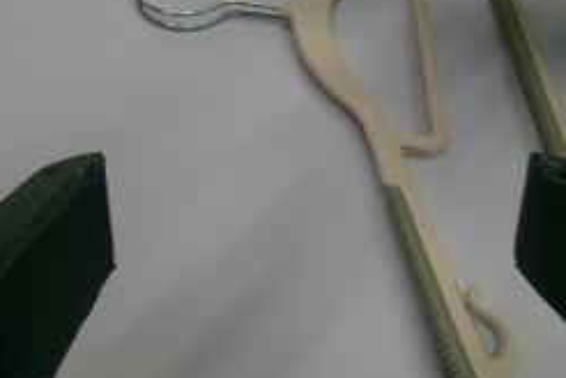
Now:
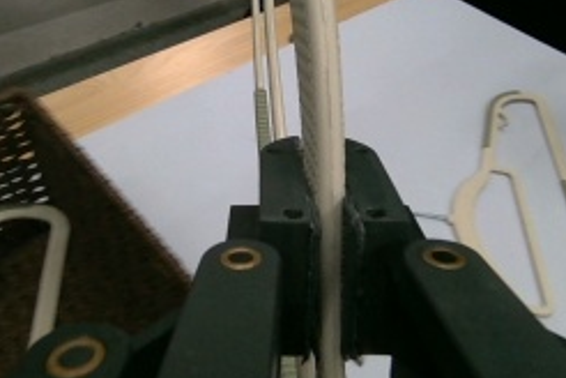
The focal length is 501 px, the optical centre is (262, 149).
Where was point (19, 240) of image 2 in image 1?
out of view
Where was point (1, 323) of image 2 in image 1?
out of view
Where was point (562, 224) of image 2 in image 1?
[478, 25]
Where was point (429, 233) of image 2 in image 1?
[248, 37]
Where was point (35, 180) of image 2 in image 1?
out of view
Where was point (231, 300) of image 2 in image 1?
on the gripper
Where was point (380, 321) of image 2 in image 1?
on the gripper
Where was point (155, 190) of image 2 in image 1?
out of view
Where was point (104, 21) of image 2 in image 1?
out of view
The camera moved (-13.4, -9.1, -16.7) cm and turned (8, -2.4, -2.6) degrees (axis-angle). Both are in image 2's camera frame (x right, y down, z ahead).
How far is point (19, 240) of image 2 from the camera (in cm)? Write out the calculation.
In image 1: out of view, so can't triangulate
Estimated depth ≈ 36.4 cm
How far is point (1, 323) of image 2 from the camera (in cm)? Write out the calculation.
In image 1: out of view, so can't triangulate
Estimated depth ≈ 32.0 cm
